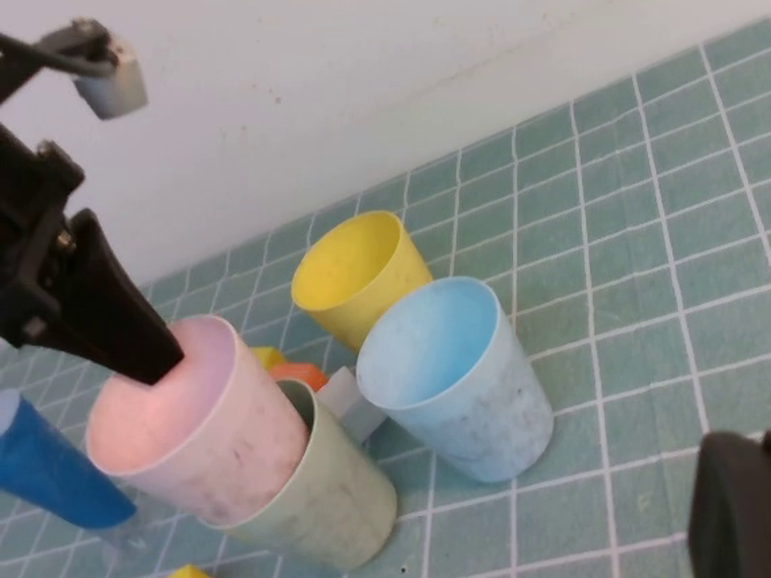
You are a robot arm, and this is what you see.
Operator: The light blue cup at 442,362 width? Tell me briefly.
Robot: Best guess: 7.0 cm.
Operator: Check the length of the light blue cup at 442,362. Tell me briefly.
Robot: Around 10.4 cm, longest side.
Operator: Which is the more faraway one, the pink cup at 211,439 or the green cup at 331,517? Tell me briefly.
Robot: The green cup, I'd say.
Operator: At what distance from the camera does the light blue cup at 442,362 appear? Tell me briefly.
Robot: 43.9 cm, roughly.
